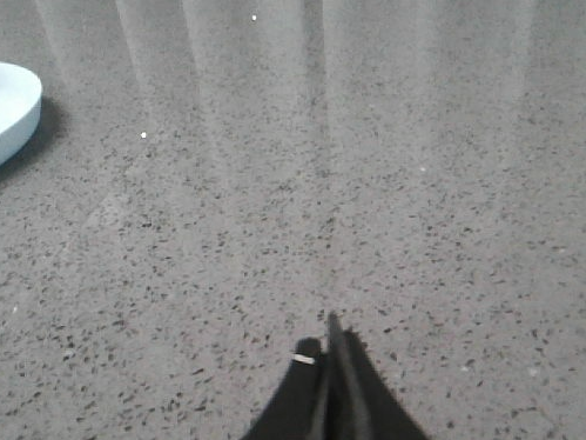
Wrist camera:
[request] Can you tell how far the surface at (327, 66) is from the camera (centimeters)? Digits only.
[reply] 40
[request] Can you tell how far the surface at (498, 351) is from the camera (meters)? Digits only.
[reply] 0.18
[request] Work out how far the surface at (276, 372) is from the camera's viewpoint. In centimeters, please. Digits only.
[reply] 18
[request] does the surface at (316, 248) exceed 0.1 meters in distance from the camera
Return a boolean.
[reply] True
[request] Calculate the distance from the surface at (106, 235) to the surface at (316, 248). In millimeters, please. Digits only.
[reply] 90
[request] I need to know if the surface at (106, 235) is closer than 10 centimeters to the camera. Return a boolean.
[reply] False
